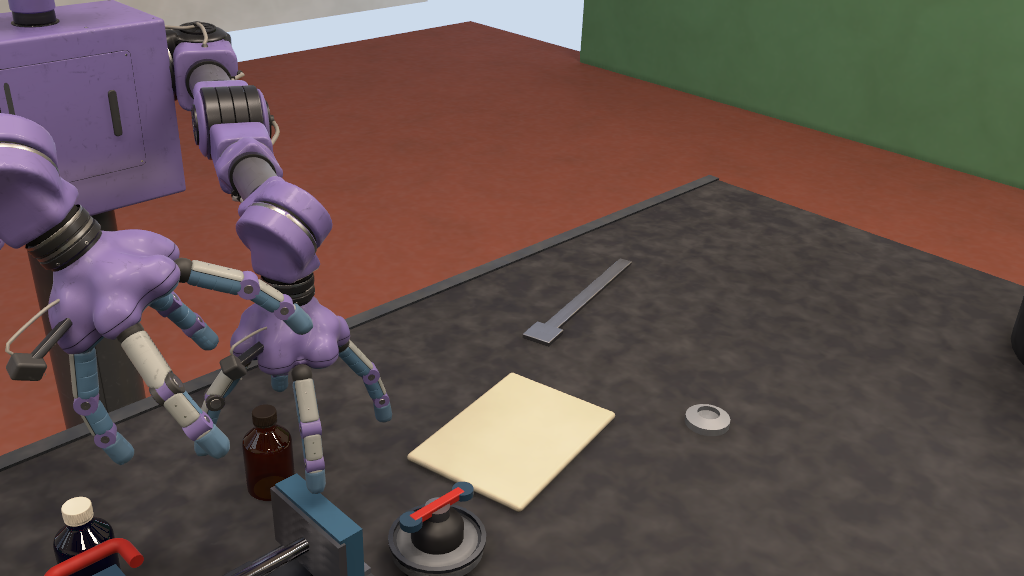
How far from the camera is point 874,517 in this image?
134.2 centimetres

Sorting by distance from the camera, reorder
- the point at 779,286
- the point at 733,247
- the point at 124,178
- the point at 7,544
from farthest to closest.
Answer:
1. the point at 733,247
2. the point at 779,286
3. the point at 124,178
4. the point at 7,544

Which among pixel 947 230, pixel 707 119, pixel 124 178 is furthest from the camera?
pixel 707 119

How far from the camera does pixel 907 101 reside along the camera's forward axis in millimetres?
5257

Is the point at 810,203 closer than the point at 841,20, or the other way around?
the point at 810,203

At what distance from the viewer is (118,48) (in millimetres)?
1523

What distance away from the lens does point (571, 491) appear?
1366mm

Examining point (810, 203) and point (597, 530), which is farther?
point (810, 203)

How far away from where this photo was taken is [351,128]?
5408 mm

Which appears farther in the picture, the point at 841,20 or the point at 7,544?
the point at 841,20

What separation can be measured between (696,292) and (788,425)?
446 millimetres

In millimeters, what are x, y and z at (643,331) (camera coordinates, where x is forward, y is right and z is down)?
(1771, 241, 80)

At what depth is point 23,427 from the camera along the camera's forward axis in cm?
289.2

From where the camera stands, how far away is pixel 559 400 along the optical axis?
1.543m

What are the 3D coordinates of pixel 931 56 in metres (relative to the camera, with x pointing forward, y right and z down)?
(5.091, 2.214, -1.222)

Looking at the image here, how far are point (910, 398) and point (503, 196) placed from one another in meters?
3.155

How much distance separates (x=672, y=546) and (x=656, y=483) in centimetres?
12.8

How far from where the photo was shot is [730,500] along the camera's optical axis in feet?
4.469

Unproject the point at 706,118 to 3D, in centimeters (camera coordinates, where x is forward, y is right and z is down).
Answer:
(581.8, 117.3, -102.2)

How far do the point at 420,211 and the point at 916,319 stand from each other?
9.408 ft

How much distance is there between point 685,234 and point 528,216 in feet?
7.527

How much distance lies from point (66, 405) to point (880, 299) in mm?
1576

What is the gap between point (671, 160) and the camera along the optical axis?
5149mm
